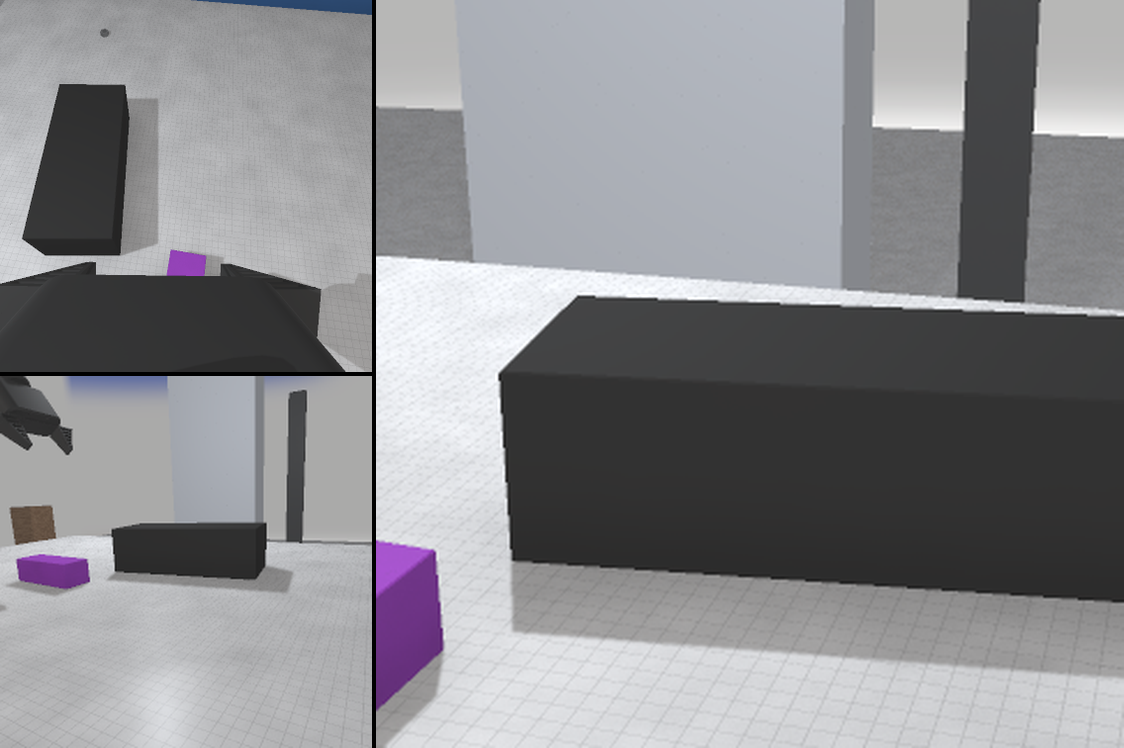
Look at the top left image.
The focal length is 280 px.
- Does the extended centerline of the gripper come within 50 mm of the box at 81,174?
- No.
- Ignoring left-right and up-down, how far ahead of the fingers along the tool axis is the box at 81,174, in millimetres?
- 187 mm.
